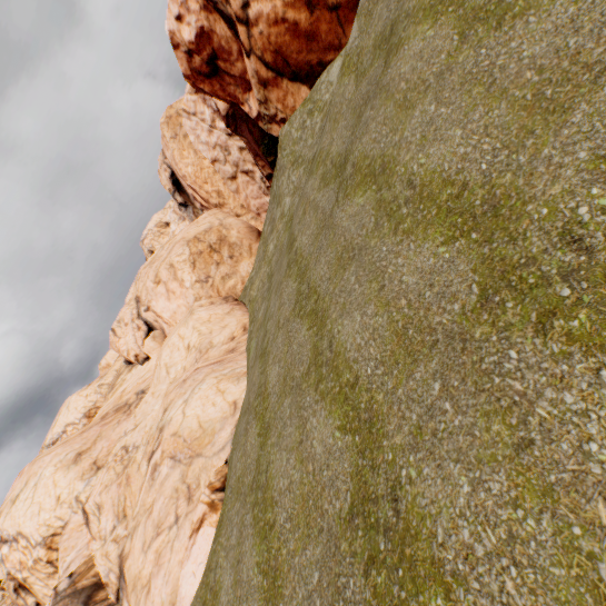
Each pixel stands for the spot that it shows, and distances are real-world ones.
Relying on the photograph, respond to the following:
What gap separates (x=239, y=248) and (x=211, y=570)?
27.0m

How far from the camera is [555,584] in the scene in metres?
2.31

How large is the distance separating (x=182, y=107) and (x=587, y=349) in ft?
237

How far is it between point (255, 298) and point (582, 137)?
20957mm

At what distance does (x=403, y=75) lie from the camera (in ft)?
22.1

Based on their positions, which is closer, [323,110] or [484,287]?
[484,287]

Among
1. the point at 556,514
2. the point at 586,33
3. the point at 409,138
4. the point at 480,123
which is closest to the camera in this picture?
the point at 556,514

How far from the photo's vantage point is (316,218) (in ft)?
35.6

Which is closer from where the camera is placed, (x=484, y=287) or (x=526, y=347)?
(x=526, y=347)

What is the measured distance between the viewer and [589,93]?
10.7ft

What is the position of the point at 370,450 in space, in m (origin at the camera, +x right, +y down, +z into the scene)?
(0.88, 1.89, 4.61)

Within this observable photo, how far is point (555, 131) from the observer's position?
11.5 feet

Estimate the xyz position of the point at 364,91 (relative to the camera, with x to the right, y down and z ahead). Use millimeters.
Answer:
(1673, -5756, 9439)

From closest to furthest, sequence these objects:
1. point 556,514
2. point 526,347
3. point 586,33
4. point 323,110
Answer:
point 556,514 < point 526,347 < point 586,33 < point 323,110

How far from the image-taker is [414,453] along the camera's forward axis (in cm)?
381

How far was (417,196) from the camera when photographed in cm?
537

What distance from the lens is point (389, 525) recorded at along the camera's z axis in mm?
3762

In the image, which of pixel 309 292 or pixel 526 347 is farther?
pixel 309 292

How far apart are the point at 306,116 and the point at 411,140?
1838 centimetres

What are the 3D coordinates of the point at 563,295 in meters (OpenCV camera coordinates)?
(2.16, -0.07, 2.87)

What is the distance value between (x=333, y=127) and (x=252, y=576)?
12.4m

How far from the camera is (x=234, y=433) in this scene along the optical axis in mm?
13465

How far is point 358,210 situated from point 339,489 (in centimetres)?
501
